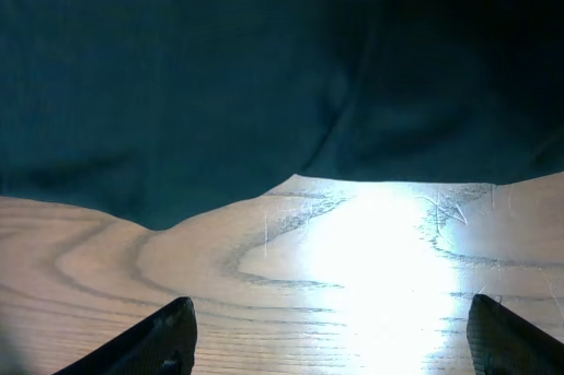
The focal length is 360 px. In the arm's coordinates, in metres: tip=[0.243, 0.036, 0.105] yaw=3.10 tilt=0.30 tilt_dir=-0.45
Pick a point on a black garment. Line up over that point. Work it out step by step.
Black garment: at (165, 102)
Going straight down, the gripper lands at: (388, 195)
Gap right in the image ≈ -0.144 m
Gap up in the image ≈ 0.050 m
Image right, in the arm's axes = (cos(yaw), sin(yaw)) = (cos(3.10), sin(3.10)) = (-0.999, 0.042)
Image up, in the arm's axes = (-sin(yaw), cos(yaw)) = (-0.042, -0.999)
Move = gap right × image right + gap up × image up = -0.144 × (-0.999, 0.042) + 0.050 × (-0.042, -0.999) = (0.142, -0.056) m
New position = tip + move = (0.243, 0.036) + (0.142, -0.056) = (0.385, -0.020) m
Length of the move = √(0.142² + (-0.056)²) = 0.153 m
Lined up already (within 0.02 m)? 0.153 ≥ 0.02, so no
